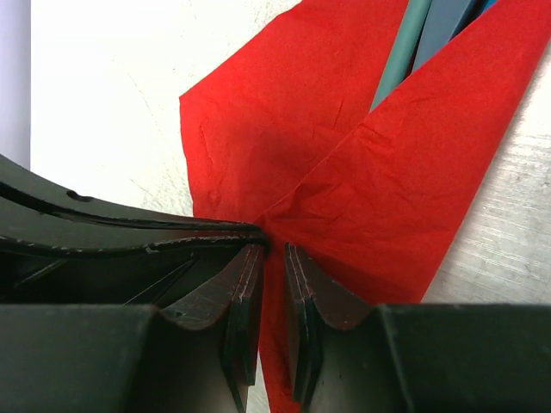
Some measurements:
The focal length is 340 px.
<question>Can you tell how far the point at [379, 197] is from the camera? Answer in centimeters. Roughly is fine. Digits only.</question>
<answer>12</answer>
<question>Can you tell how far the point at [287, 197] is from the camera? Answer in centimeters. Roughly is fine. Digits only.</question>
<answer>15</answer>
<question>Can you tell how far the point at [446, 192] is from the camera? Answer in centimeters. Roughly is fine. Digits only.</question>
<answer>11</answer>
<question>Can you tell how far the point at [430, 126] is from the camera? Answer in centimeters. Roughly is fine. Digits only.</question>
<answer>11</answer>
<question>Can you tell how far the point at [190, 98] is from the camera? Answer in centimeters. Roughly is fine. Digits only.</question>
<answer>21</answer>
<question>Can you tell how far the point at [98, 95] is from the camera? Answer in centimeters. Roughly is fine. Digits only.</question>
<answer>32</answer>
